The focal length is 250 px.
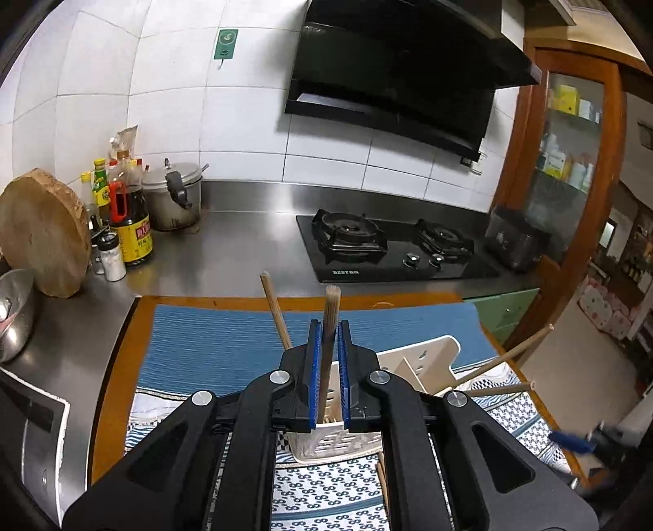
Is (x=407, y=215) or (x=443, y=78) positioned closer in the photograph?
(x=443, y=78)

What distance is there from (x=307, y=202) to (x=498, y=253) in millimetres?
876

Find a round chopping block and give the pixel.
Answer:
(41, 237)

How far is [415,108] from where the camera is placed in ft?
2.603

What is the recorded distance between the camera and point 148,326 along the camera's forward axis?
1.194ft

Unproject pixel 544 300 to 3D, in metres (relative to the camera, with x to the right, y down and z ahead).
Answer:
(1.079, 0.180, 0.907)

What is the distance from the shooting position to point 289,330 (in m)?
0.416

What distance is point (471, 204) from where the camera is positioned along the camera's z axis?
120.0cm

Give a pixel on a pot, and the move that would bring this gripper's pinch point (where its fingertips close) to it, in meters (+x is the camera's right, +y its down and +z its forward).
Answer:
[176,196], offset (-0.390, -0.207, 0.411)

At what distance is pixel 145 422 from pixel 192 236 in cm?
58.3

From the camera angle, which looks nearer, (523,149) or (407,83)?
(407,83)

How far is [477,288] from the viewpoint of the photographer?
746 millimetres

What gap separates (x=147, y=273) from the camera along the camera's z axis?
0.499m

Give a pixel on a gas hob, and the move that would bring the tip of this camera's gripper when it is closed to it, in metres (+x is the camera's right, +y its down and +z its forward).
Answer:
(392, 245), offset (0.224, -0.100, 0.742)

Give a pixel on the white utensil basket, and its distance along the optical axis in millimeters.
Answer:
(425, 368), 287 millimeters

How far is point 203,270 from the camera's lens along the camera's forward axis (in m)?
0.562

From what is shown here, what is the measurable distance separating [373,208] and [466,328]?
693mm

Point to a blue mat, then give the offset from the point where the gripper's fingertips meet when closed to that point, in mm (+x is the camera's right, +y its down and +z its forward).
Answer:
[229,339], offset (-161, 87, 242)

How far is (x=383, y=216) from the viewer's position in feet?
3.546

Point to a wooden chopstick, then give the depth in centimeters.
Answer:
(329, 327), 11.5 centimeters

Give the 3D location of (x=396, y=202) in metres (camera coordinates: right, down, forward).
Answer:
(0.299, -0.270, 1.064)

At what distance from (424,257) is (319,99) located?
0.668 meters

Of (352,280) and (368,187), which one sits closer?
(352,280)
